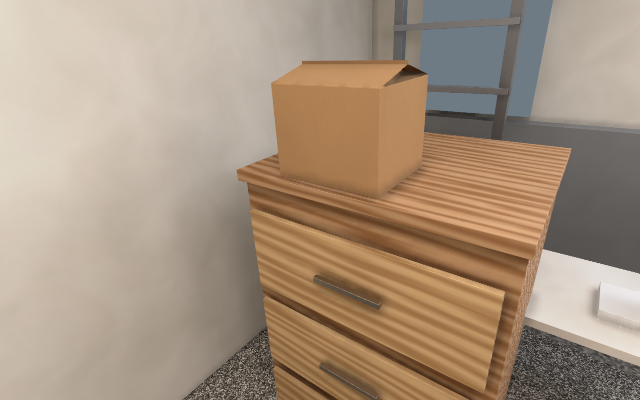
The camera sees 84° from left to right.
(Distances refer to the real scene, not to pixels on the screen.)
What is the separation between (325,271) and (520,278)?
56.1cm

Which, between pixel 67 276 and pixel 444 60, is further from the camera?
pixel 444 60

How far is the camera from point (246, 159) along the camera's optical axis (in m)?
1.924

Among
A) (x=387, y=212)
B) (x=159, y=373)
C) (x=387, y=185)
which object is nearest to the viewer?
(x=387, y=212)

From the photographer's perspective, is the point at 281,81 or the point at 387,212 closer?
the point at 387,212

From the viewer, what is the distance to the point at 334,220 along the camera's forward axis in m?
1.088

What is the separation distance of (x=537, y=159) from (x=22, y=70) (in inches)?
65.69

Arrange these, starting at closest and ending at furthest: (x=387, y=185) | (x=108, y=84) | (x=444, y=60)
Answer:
(x=387, y=185) → (x=108, y=84) → (x=444, y=60)

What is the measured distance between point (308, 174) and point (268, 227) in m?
0.282

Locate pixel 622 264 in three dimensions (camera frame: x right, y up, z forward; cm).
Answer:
(180.8, -38.5, 212.8)

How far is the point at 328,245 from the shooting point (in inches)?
43.34

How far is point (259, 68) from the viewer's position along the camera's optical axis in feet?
6.105

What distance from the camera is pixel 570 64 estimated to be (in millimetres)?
2027

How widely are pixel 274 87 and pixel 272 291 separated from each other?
809 mm

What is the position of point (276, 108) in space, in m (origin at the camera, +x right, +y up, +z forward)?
(-0.130, 0.273, 1.064)

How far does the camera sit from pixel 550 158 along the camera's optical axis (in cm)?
118.6

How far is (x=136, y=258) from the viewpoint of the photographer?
1539 mm

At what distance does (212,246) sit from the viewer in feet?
6.118

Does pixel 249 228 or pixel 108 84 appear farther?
pixel 249 228

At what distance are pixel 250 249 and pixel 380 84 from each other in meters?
1.477

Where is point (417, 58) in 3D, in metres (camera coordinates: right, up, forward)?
(0.691, 1.003, 2.524)

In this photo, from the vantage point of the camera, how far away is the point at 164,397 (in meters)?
1.825

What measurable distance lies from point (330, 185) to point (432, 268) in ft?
1.192
